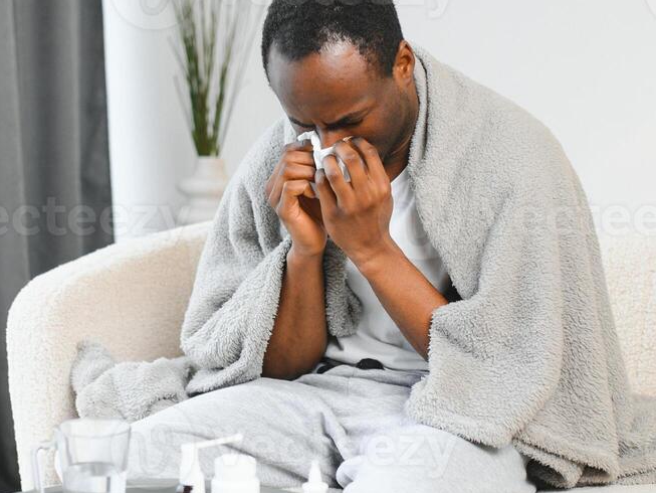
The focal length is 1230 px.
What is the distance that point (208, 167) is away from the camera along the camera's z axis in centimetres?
294

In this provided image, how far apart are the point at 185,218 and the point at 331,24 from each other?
1458mm

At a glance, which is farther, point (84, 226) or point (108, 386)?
point (84, 226)

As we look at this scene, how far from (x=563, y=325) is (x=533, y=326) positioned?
52mm

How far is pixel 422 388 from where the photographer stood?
5.12 feet

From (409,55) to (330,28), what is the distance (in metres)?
0.16

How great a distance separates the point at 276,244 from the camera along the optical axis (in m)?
1.83

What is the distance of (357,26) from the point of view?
1.55m

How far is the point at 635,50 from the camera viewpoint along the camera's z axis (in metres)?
2.66

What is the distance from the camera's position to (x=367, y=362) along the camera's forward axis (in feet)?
5.79

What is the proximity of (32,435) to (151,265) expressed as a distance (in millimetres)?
374

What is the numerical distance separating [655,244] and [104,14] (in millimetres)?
1726

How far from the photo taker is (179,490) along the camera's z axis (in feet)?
4.03

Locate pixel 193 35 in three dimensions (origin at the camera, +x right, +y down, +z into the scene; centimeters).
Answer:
(-33, -52, 299)

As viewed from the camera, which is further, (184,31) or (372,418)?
(184,31)

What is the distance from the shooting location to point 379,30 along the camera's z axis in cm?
157

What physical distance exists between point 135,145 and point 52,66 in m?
0.40

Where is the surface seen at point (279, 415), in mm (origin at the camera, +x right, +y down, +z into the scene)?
(-65, 224, 1634)

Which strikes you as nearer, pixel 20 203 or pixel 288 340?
pixel 288 340

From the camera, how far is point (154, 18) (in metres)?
3.14

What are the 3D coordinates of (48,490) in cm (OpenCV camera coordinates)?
(-30, 26, 129)
